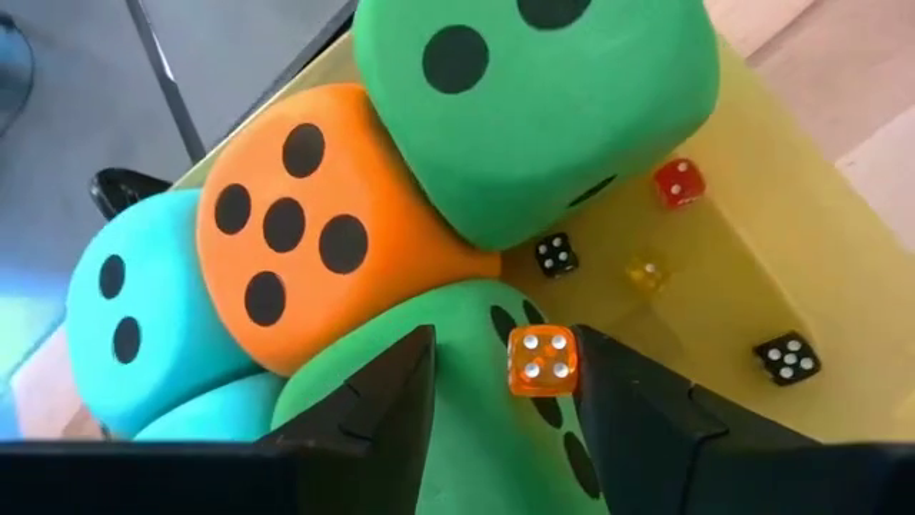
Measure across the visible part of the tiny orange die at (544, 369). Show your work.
True size ≈ 1.5 cm
Edge pixels: (544, 324), (544, 396)
Size in the image = 396 - 324 = 72 px
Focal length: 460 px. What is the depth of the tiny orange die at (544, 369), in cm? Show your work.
Distance from the camera = focal length · true size / size in the image = 460 · 1.5 / 72 = 9.6 cm
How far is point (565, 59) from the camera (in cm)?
9.9
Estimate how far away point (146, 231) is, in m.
0.159
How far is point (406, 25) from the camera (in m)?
0.109
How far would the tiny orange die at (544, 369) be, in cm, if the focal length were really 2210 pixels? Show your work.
Distance from the camera = focal length · true size / size in the image = 2210 · 1.5 / 72 = 46.0 cm
